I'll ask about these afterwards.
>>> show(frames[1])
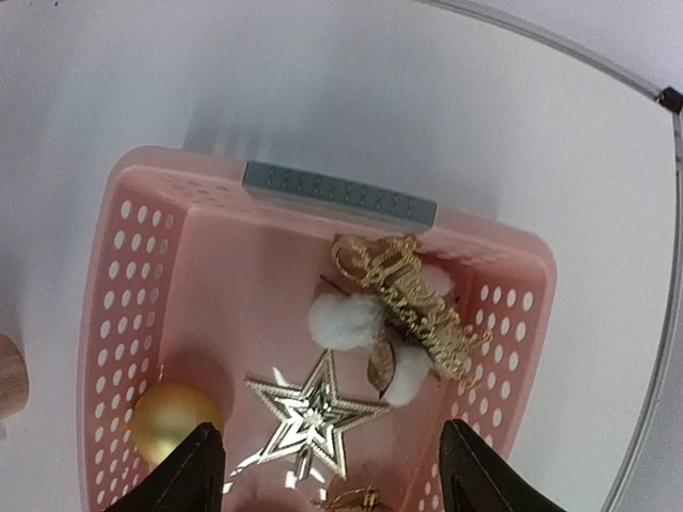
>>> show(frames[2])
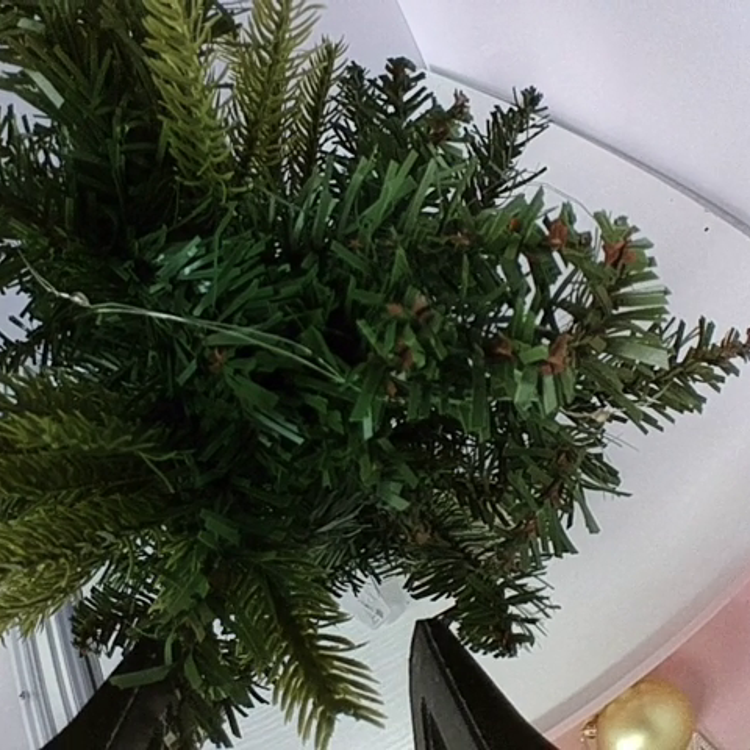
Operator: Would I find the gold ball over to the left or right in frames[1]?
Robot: Left.
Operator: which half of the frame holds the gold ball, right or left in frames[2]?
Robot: Right.
